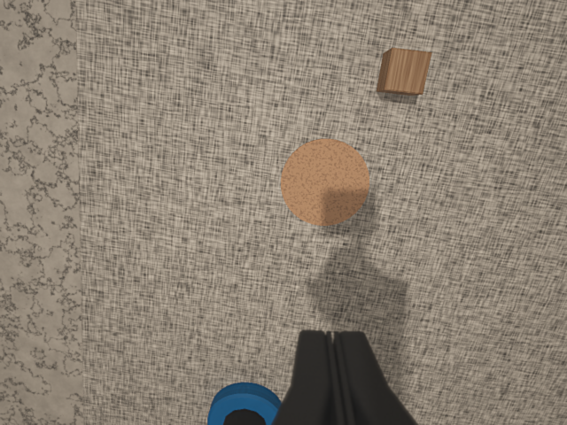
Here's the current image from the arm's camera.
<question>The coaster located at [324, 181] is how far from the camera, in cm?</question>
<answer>32.8</answer>
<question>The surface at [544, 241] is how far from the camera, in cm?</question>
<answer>34.1</answer>
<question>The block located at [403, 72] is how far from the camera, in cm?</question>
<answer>27.2</answer>
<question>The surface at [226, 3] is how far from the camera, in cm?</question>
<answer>29.0</answer>
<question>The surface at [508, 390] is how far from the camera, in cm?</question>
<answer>39.5</answer>
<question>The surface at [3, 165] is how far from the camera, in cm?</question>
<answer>108.0</answer>
